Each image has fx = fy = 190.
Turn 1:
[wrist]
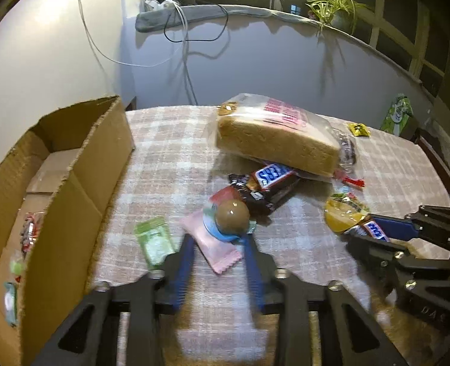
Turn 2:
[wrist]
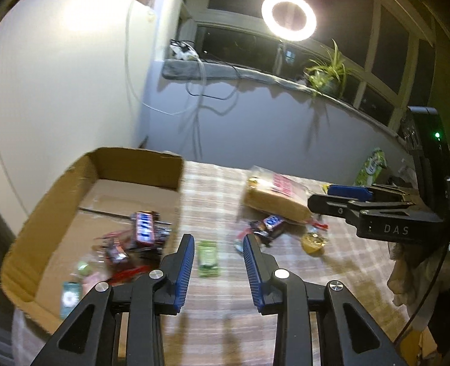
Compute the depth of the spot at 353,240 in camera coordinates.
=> 273 mm
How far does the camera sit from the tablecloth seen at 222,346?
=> 124 mm
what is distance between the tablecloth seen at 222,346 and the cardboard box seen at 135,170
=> 268 mm
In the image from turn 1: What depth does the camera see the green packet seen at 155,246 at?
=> 117 mm
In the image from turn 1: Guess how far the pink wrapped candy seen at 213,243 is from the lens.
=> 119 mm
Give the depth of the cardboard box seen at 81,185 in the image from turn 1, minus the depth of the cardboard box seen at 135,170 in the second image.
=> -176 mm
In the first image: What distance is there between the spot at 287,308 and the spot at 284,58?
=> 670 mm
